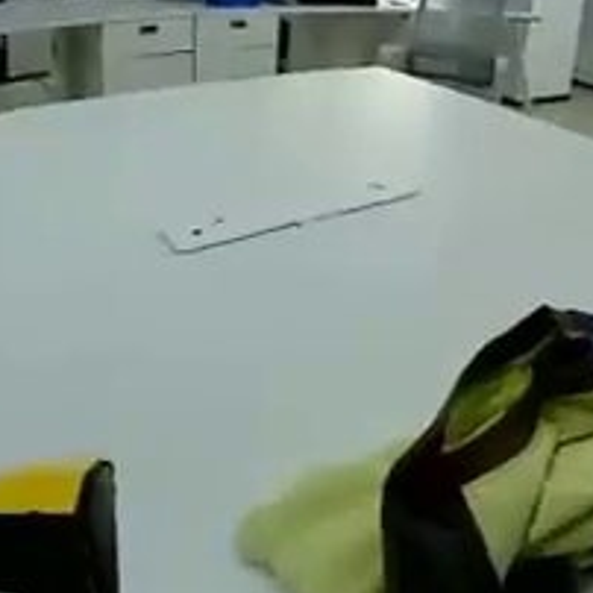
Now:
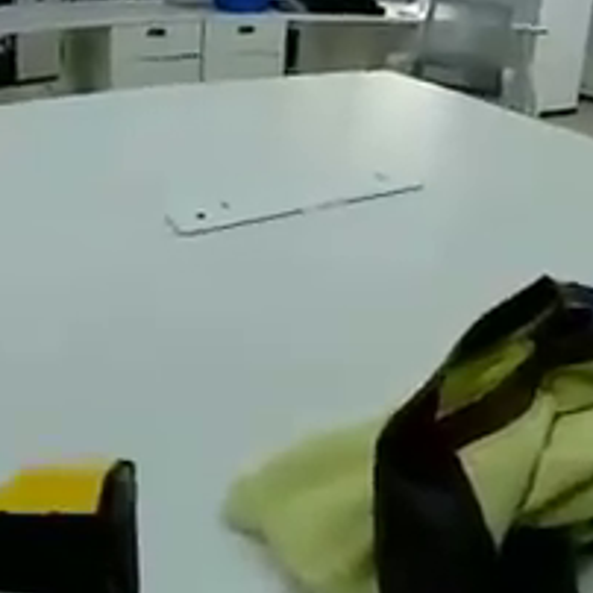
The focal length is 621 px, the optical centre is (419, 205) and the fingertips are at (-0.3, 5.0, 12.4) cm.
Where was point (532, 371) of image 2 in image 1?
[533, 401]
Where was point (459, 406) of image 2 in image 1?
[464, 441]
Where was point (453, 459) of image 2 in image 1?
[458, 495]
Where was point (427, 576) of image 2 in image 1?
out of view
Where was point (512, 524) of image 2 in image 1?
[516, 556]
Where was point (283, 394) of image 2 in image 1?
[288, 422]
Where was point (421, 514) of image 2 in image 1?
[429, 550]
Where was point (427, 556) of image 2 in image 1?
[434, 590]
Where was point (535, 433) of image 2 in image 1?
[537, 464]
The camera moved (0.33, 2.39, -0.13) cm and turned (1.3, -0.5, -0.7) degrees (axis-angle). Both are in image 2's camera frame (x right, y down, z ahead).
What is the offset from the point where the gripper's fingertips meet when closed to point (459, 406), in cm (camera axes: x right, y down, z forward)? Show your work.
Match in image 1: (464, 441)
Lens distortion: too large to triangulate
Depth ≈ 26.3 cm
Right of the camera ≈ 1.8 cm
Down from the camera ≈ 8.8 cm
Offset = (right, down, depth) - fingertips = (1.8, 8.8, 26.3) - (-0.3, 5.0, 12.4) = (2.1, 3.8, 13.9) cm
Between the fingers? no
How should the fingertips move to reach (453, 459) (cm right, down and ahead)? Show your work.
Match in image 1: (458, 495)
Lens distortion: too large to triangulate
Depth ≈ 24.3 cm
Right of the camera ≈ 1.4 cm
Down from the camera ≈ 10.6 cm
Offset = (right, down, depth) - fingertips = (1.4, 10.6, 24.3) - (-0.3, 5.0, 12.4) = (1.7, 5.6, 11.9) cm
Between the fingers? no
